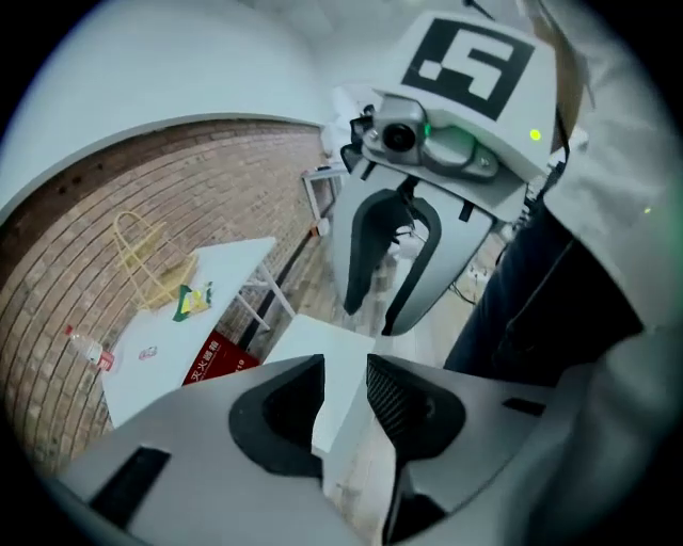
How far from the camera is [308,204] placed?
2044mm

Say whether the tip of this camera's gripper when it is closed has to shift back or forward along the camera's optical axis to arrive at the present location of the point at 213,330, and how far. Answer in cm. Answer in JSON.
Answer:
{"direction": "forward", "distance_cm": 55.1}

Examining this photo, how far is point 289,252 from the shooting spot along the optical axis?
1673 mm

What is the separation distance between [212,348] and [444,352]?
4.259 feet

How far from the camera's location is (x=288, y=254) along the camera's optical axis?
1.65 meters

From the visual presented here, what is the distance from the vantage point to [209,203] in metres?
0.77

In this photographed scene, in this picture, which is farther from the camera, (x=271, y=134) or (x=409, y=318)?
(x=271, y=134)

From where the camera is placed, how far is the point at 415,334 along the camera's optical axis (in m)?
0.98

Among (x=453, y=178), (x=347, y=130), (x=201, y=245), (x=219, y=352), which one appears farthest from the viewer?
(x=347, y=130)

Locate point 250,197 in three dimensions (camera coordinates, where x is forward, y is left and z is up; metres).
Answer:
(1.082, 0.723, 0.620)

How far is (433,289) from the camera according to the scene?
0.345 ft

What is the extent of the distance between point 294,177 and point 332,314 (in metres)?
1.58

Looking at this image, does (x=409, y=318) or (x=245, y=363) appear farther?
(x=245, y=363)

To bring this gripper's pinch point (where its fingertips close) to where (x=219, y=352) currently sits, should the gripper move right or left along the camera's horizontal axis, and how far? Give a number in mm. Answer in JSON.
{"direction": "left", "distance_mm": 644}

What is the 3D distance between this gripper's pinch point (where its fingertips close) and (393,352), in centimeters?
96.6

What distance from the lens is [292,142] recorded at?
1.53 m

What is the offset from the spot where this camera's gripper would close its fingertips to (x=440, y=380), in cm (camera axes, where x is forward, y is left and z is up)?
(-6.4, -2.6, 1.7)

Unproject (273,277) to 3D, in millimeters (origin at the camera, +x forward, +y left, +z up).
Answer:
(1424, 642, -5)

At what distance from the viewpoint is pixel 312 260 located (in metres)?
1.74

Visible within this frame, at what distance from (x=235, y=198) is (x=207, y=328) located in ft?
3.38

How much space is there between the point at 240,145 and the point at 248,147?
0.269 ft

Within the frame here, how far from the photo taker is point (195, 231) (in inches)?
27.80

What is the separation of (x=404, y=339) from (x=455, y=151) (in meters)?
1.07

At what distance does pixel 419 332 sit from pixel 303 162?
2293 mm

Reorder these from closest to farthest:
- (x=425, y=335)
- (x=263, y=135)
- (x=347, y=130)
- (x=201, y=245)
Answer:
(x=201, y=245), (x=425, y=335), (x=263, y=135), (x=347, y=130)

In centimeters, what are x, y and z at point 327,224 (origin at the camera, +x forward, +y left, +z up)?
(218.9, 22.6, 74.0)
